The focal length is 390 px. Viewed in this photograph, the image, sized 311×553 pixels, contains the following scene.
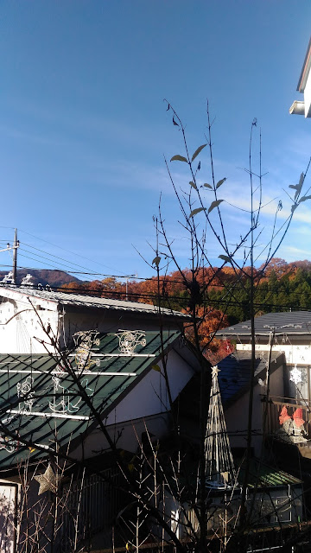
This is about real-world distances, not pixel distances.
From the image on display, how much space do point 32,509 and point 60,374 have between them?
204 cm

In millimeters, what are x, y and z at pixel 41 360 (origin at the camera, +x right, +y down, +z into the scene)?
(-2463, 1826, 8523)

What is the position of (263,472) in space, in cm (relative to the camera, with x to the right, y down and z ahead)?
(194, 350, 702)

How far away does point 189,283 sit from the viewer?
6.04 feet

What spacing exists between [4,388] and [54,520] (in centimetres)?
504

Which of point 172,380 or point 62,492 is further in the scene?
point 172,380

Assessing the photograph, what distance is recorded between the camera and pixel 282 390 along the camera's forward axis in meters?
13.3

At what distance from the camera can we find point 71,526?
17.4 feet

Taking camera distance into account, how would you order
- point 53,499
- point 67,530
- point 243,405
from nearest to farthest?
point 53,499
point 67,530
point 243,405

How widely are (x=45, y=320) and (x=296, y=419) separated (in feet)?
21.9

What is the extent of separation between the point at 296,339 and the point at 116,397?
831 cm

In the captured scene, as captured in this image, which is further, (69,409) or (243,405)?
(243,405)

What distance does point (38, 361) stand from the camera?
855 centimetres

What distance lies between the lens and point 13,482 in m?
5.32

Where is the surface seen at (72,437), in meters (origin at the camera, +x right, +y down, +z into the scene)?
(-1.16, 2.26, 5.51)

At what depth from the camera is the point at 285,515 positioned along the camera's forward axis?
6.34 meters

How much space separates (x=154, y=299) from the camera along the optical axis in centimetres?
267

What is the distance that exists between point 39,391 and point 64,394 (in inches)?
230

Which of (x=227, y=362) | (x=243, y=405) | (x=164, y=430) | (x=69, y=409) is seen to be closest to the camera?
(x=69, y=409)

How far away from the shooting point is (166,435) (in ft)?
25.8

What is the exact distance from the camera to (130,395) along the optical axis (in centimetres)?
682

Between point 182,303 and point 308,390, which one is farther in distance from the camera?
point 308,390

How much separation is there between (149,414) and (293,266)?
460 centimetres
